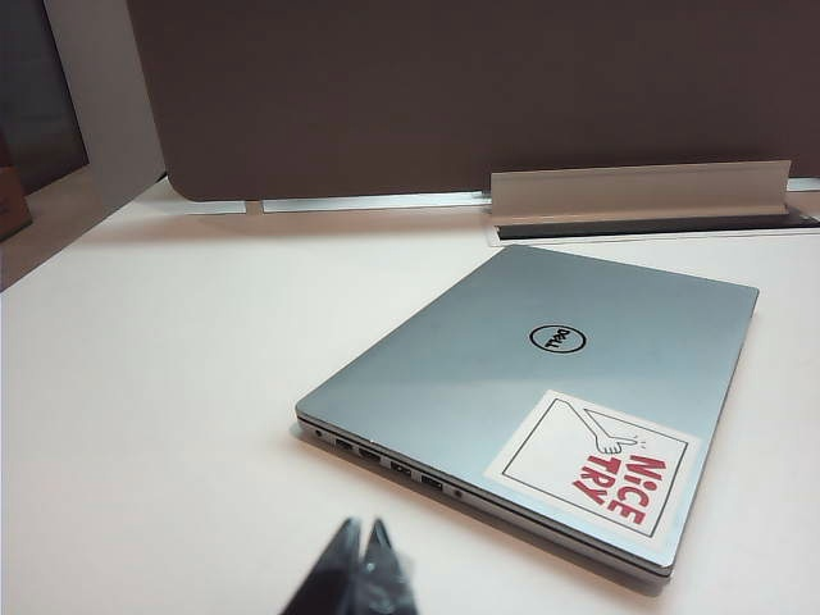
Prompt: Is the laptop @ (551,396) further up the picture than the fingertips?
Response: yes

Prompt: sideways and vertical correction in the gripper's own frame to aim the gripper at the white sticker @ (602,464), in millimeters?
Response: 105 millimeters right; 145 millimeters down

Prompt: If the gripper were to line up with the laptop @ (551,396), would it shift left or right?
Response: right

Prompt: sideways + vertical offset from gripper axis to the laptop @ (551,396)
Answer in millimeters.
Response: 90 millimeters right; 148 millimeters down

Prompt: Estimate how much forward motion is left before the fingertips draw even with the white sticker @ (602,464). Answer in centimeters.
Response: 16.9 centimeters

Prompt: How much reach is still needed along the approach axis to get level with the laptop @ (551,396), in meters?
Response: 0.232 meters

